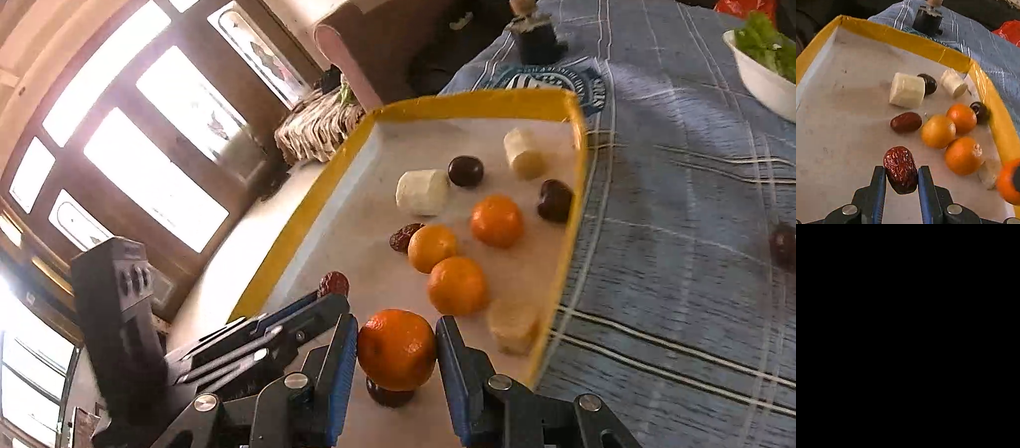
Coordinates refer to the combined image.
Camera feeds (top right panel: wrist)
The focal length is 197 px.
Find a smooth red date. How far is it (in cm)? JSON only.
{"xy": [906, 123], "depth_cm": 18.5}
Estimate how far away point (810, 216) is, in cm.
11.4
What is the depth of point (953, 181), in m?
0.173
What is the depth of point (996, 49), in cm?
52.5
